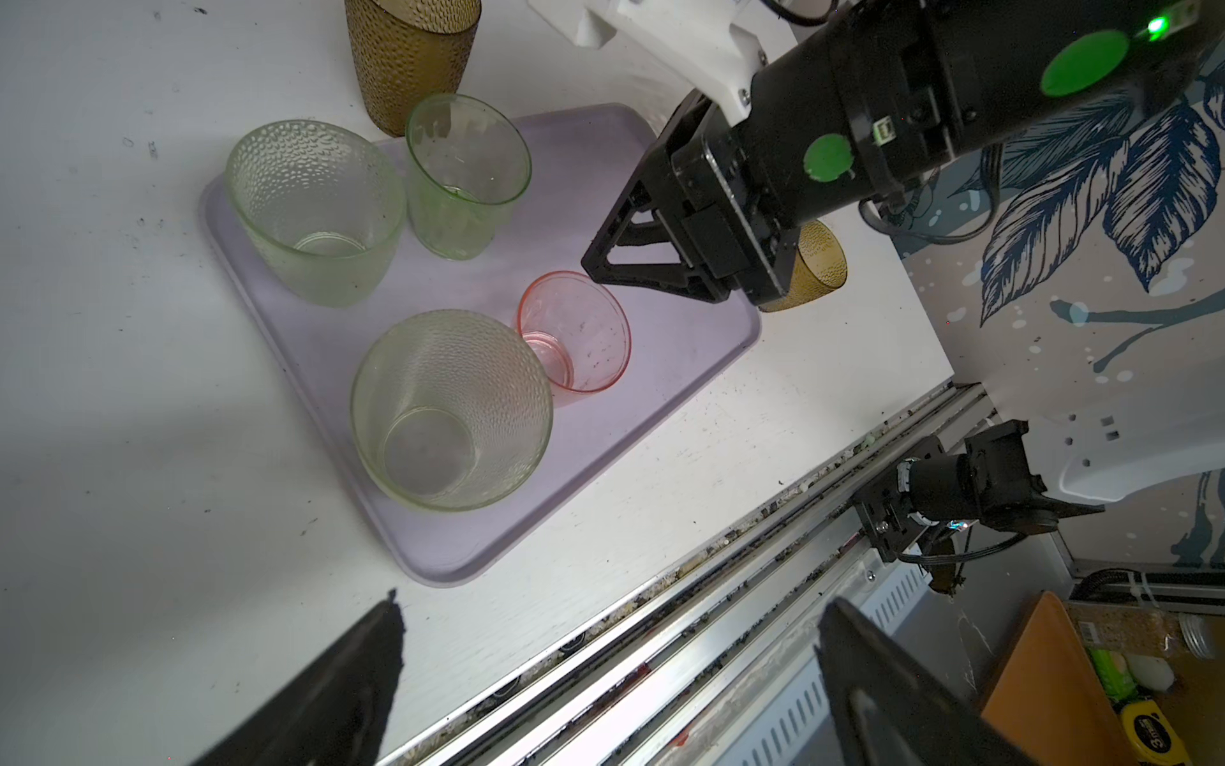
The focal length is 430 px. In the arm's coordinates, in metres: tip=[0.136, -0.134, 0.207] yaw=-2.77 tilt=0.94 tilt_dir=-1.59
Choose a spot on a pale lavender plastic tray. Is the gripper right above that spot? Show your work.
Pale lavender plastic tray: at (584, 145)
Spot straight below the gripper: (453, 583)
Gap right in the picture ≈ 0.077 m
Gap up in the picture ≈ 0.355 m
Picture right, in the arm's axes = (cos(yaw), sin(yaw)) = (cos(-2.77), sin(-2.77)) = (-0.932, -0.363)
Picture up, in the arm's axes = (-sin(yaw), cos(yaw)) = (0.363, -0.932)
Move = gap right · picture right + gap up · picture up = 0.077 · (-0.932, -0.363) + 0.355 · (0.363, -0.932) = (0.057, -0.359) m
Target = tip + move = (0.136, -0.134) + (0.057, -0.359) = (0.193, -0.493) m
Distance to move = √(0.057² + (-0.359)²) = 0.363 m
Lined up (within 0.02 m)? 0.363 ≥ 0.02, so no
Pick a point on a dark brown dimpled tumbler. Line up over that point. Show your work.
Dark brown dimpled tumbler: at (410, 38)
Spot straight below the gripper: (453, 583)
Gap right in the picture ≈ -0.071 m
Gap up in the picture ≈ 0.275 m
Picture right, in the arm's axes = (cos(yaw), sin(yaw)) = (cos(-2.77), sin(-2.77)) = (-0.932, -0.363)
Picture up, in the arm's axes = (-sin(yaw), cos(yaw)) = (0.363, -0.932)
Move = gap right · picture right + gap up · picture up = -0.071 · (-0.932, -0.363) + 0.275 · (0.363, -0.932) = (0.166, -0.231) m
Target = tip + move = (0.136, -0.134) + (0.166, -0.231) = (0.302, -0.365) m
Distance to move = √(0.166² + (-0.231)²) = 0.284 m
Lined up before moving (within 0.02 m)? 0.284 ≥ 0.02, so no
